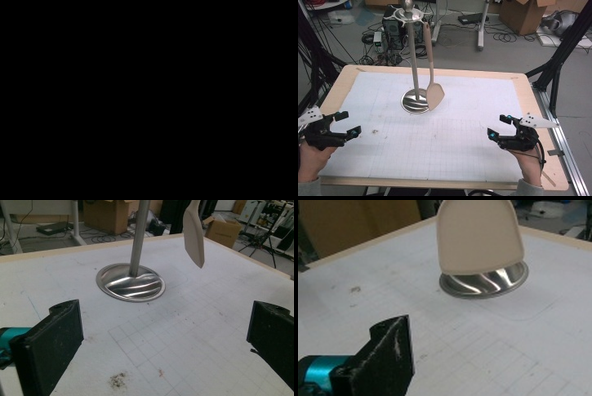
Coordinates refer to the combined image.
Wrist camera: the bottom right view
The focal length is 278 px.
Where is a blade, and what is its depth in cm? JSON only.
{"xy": [477, 228], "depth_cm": 38.2}
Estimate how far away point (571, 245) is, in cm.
50.9
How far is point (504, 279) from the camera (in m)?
0.429
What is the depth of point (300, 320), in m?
0.425
